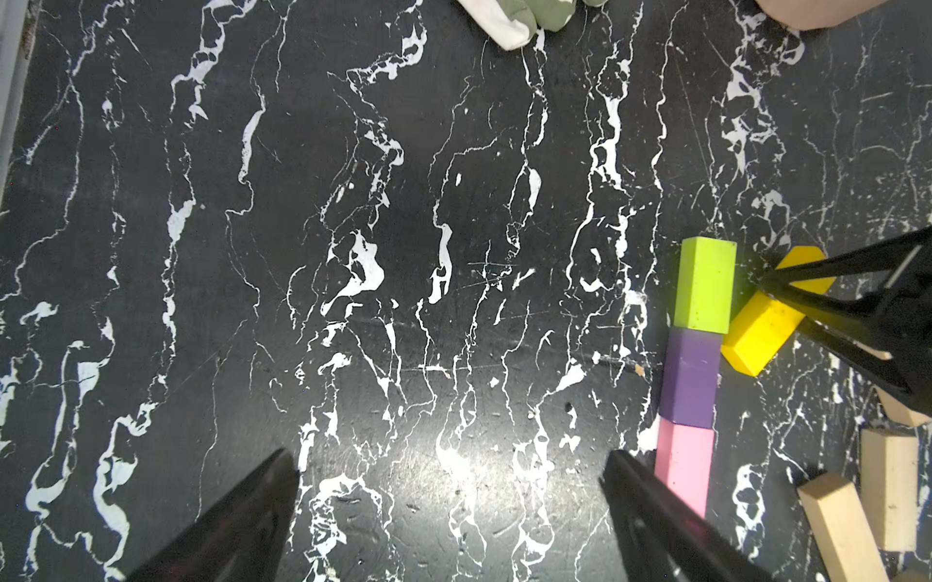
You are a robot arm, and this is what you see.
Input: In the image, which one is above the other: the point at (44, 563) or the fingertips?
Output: the fingertips
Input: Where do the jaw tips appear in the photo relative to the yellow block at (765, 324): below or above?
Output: below
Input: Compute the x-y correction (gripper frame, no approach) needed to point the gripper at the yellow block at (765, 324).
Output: right 21.0 cm / down 3.4 cm
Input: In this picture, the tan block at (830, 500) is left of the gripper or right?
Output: right
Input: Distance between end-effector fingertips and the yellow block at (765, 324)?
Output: 24.6 cm
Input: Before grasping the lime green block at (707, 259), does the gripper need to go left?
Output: no
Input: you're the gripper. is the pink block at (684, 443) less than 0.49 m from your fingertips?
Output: yes
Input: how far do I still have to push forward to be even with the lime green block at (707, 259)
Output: 14.5 cm
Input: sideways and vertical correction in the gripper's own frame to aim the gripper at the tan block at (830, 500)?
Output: right 25.8 cm / down 13.7 cm
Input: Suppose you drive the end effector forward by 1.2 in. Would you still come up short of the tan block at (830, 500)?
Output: yes
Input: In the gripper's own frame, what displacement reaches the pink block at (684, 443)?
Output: right 15.4 cm / down 10.0 cm / forward 8.8 cm
